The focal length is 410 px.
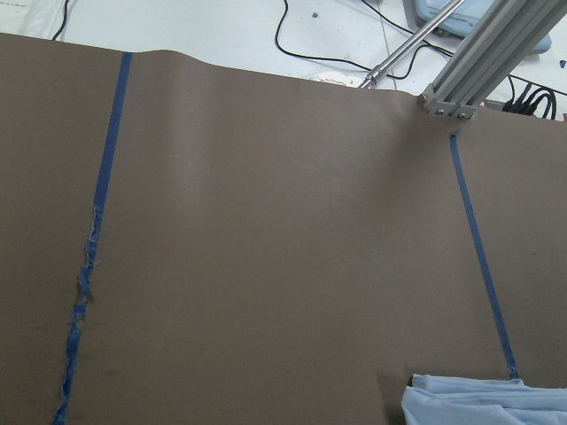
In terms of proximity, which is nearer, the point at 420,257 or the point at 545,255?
the point at 420,257

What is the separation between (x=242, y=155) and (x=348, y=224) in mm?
134

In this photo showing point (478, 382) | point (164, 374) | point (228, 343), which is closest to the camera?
point (164, 374)

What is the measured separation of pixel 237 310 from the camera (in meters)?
0.36

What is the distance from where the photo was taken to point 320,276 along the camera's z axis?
0.40 metres

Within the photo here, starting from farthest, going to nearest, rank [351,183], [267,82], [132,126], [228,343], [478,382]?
1. [267,82]
2. [351,183]
3. [132,126]
4. [478,382]
5. [228,343]

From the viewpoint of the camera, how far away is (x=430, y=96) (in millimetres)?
518

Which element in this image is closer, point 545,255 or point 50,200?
point 50,200

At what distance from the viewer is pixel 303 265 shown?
0.40 metres

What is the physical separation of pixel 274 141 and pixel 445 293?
24.1 cm

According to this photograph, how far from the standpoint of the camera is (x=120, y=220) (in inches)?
14.75

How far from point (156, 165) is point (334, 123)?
8.31 inches

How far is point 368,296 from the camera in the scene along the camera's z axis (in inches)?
15.70

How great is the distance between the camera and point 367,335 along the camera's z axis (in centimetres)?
38.1

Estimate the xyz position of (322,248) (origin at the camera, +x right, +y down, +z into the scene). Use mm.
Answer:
(38, 33, 411)

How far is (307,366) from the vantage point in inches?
14.01

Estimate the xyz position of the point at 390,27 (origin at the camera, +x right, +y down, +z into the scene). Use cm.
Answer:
(19.9, -35.1, 77.2)

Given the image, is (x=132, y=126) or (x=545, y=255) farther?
(x=545, y=255)

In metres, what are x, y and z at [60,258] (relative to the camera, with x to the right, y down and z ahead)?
(-0.188, 0.037, 0.347)

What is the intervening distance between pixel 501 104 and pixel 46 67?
682 mm

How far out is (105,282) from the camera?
348 millimetres

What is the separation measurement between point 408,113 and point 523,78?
431mm

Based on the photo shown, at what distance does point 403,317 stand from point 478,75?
0.953 ft
